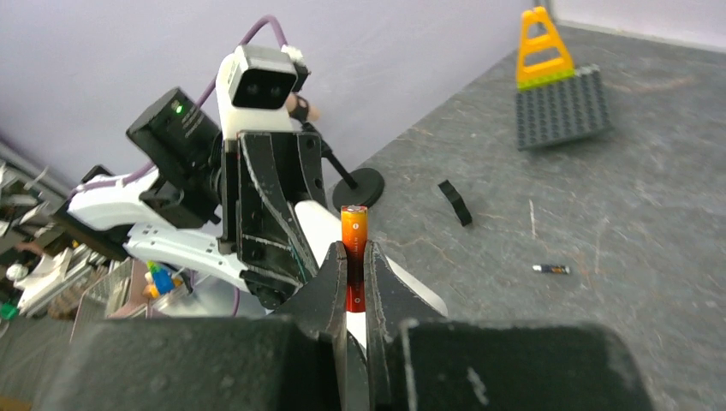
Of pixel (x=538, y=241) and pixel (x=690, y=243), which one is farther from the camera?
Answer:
pixel (x=538, y=241)
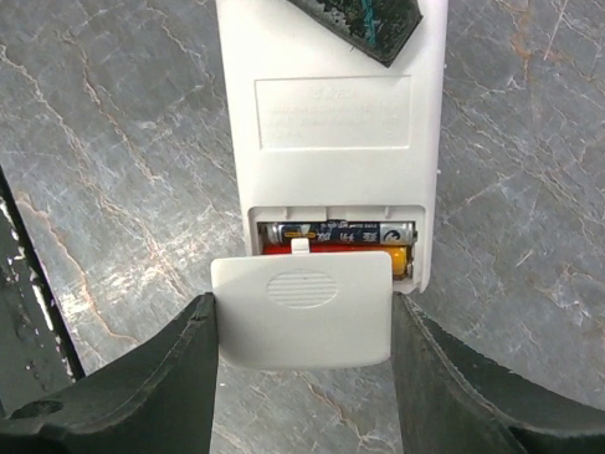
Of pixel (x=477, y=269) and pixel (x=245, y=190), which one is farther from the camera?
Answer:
pixel (x=477, y=269)
